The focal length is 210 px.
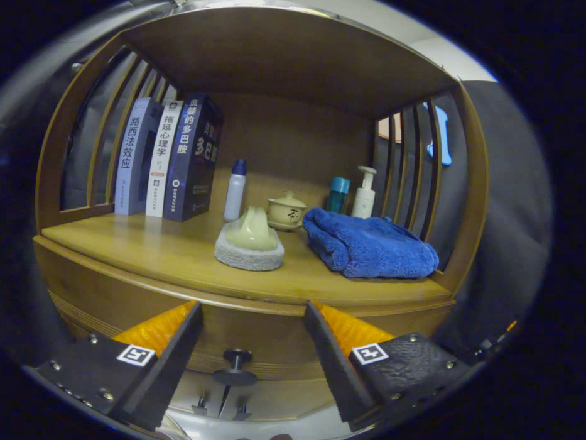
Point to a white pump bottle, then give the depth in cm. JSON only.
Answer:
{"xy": [364, 192], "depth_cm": 43.7}

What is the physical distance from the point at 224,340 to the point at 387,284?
0.191 meters

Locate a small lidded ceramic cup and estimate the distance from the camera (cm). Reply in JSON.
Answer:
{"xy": [286, 210], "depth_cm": 38.6}

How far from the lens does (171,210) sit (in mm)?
309

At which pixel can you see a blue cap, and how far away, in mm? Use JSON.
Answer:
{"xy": [239, 168], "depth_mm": 384}

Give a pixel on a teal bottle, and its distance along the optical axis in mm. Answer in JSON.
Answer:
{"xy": [337, 194], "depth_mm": 430}

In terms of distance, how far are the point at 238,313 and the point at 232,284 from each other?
0.030 m

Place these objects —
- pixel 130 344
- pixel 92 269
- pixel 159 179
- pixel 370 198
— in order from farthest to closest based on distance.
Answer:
pixel 370 198 > pixel 159 179 > pixel 92 269 > pixel 130 344

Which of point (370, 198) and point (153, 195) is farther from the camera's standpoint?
point (370, 198)

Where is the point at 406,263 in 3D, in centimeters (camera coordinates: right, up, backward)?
(14.2, -5.8, -22.0)

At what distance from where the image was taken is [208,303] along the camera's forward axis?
0.433 ft

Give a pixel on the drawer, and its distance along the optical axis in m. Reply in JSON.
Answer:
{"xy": [252, 344], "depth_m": 0.143}

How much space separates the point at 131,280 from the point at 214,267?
8.0 centimetres

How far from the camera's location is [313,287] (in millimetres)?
183

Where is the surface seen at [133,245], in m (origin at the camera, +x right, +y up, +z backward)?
(-0.171, -0.031, -0.172)

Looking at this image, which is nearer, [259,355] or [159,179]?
[259,355]

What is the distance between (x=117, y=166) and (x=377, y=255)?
427 mm

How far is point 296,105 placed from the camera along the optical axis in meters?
0.465

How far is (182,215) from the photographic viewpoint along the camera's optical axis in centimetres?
31.4

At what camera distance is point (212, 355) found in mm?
138

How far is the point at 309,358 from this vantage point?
154mm

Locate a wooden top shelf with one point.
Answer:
(284, 56)

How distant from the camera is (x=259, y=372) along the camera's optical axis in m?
0.149
